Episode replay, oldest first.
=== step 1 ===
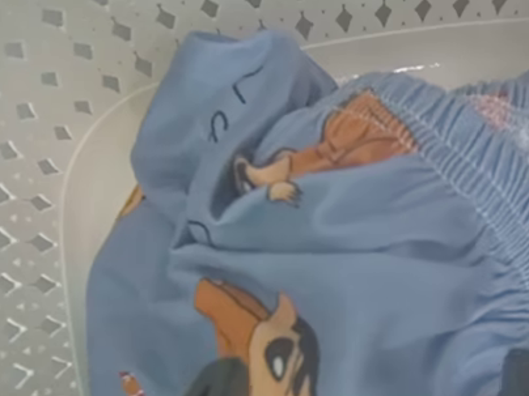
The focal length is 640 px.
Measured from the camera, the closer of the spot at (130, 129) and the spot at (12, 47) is the spot at (12, 47).
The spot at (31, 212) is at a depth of 17.9 centimetres.
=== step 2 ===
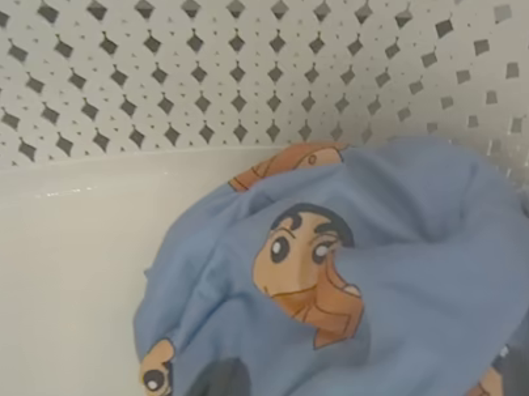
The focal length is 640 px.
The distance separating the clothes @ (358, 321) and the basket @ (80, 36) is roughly 10.4 centimetres.
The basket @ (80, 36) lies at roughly 18.4 centimetres from the camera.
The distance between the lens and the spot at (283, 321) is 16.6 centimetres.
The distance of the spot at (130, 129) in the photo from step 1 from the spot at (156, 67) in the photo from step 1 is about 2.2 centimetres.
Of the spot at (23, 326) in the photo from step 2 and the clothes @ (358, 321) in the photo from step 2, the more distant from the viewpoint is the spot at (23, 326) in the photo from step 2.
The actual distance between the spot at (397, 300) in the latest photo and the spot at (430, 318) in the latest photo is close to 0.8 centimetres.
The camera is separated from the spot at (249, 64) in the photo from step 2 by 19.9 centimetres.
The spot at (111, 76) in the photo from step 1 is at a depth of 17.2 centimetres.
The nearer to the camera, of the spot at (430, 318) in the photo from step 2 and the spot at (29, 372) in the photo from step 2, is the spot at (430, 318) in the photo from step 2.
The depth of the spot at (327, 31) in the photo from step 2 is 18.6 centimetres.
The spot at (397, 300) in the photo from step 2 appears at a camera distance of 14.5 centimetres.
